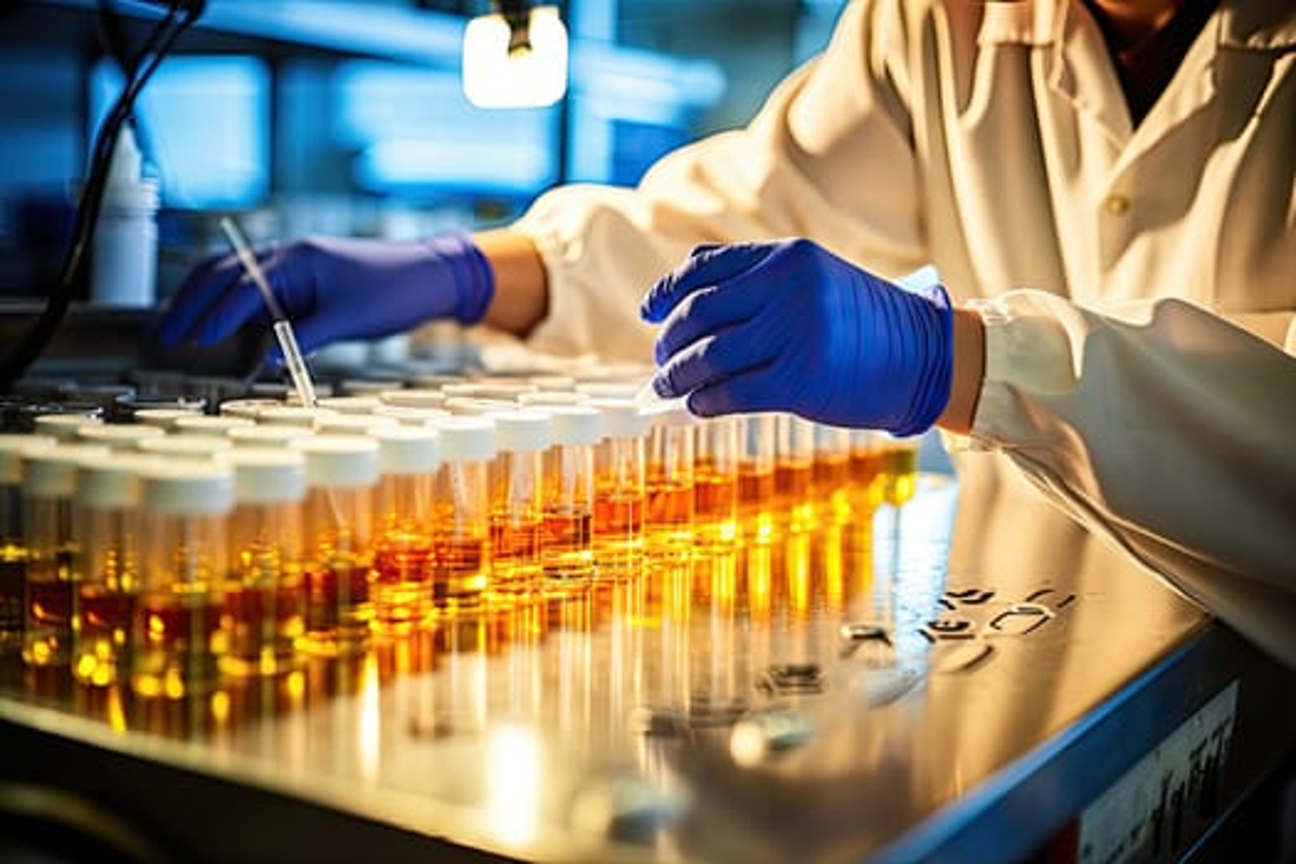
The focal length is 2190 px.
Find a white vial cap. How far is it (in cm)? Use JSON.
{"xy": [188, 487], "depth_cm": 77.6}
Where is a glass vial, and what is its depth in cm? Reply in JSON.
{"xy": [181, 581], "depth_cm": 78.9}
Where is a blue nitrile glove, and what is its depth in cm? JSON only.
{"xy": [336, 290], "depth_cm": 123.0}
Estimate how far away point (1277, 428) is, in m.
0.944
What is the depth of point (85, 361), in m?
1.311
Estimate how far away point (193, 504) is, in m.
0.779
